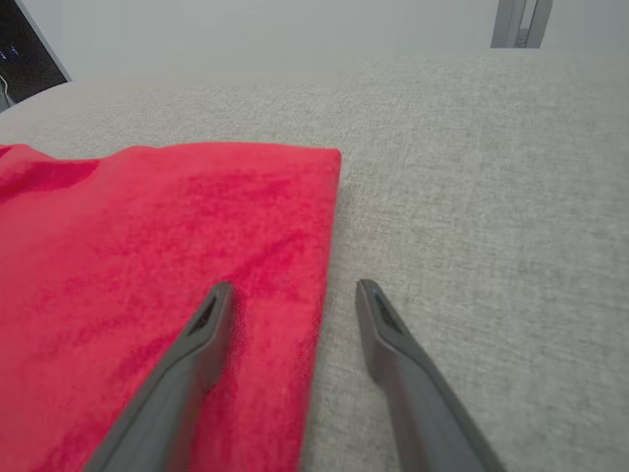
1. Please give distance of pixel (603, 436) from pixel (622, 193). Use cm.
8.5 centimetres.
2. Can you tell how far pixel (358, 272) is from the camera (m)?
0.111 metres.
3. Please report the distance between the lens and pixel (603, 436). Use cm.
7.0 centimetres.
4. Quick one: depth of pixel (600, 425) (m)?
0.072 metres.
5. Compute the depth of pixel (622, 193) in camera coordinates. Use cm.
11.6 centimetres.
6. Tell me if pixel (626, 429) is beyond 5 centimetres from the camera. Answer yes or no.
Yes.
